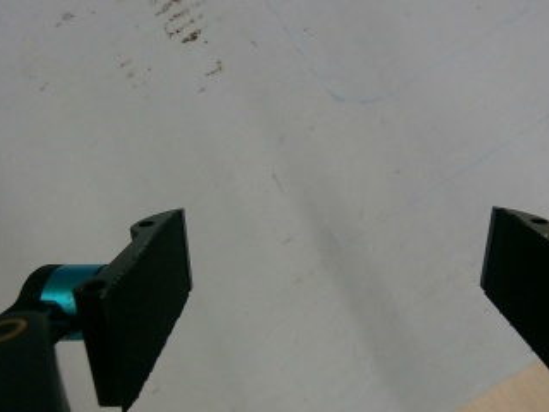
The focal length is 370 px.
Q1. paper visible? True or false?
A1. True

Q2. distance from camera to the spot at pixel x=0, y=62, in mm?
A2. Approx. 301 mm

